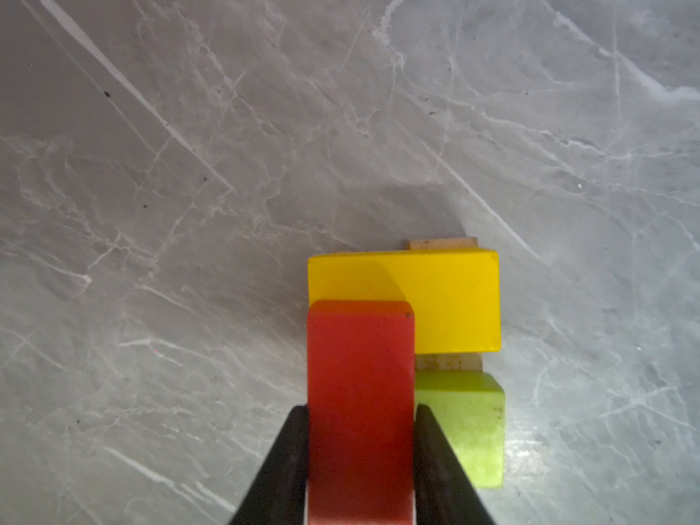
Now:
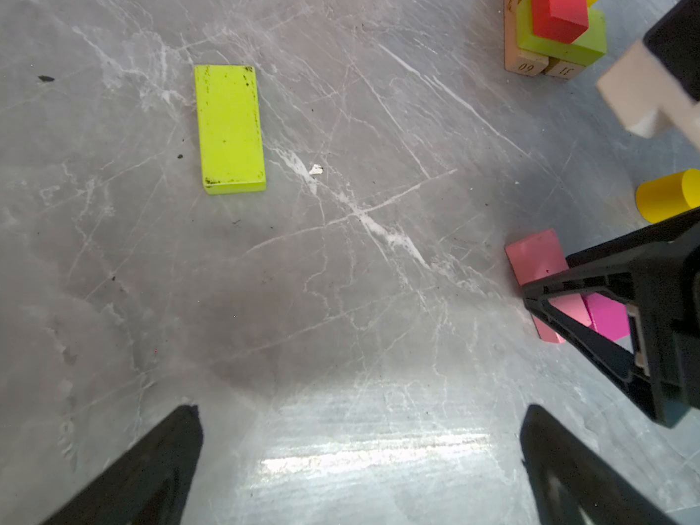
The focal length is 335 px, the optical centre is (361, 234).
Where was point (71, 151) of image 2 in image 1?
out of view
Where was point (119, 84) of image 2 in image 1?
out of view
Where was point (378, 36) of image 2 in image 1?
[102, 434]
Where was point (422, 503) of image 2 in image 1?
out of view
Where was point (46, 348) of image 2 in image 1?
out of view
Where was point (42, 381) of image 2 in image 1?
out of view
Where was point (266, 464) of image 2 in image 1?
out of view
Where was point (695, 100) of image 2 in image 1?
moved
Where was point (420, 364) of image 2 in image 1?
out of view
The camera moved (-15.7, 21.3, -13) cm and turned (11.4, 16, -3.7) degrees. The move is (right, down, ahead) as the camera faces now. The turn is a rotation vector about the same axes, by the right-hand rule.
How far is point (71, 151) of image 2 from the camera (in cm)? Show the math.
In image 1: out of view, so can't triangulate
Estimated depth ≈ 16.3 cm
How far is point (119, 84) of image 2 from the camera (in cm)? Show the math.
In image 1: out of view, so can't triangulate
Estimated depth ≈ 17.3 cm
